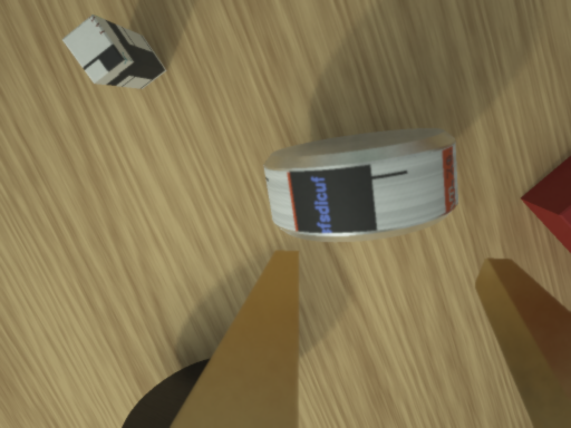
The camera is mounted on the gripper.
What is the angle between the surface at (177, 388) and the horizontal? 90°
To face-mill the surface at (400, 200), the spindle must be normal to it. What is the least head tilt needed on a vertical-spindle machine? 13°
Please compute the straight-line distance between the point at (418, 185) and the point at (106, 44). 13.9 centimetres
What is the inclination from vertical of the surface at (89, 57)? 90°
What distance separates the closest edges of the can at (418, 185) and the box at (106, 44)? 7.3 centimetres
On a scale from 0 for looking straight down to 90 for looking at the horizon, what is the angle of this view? 15°
